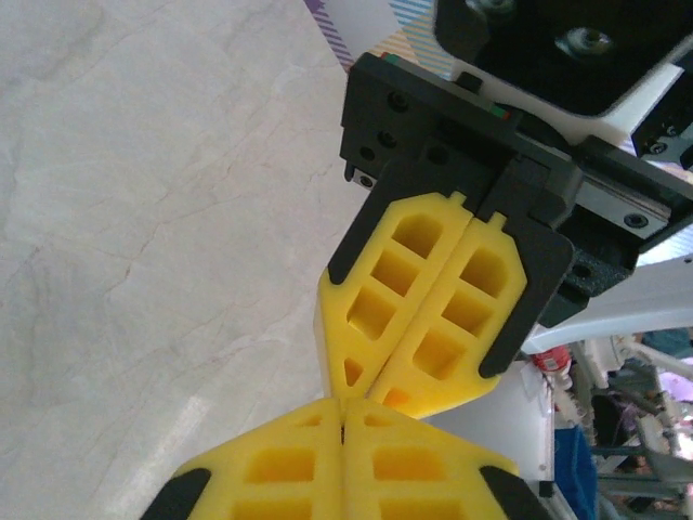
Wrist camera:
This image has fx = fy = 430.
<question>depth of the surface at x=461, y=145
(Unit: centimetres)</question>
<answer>11.8 cm.</answer>
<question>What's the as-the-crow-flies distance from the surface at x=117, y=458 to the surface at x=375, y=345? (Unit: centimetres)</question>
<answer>23.2 cm.</answer>
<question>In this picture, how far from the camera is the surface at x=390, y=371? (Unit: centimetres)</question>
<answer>10.2 cm.</answer>
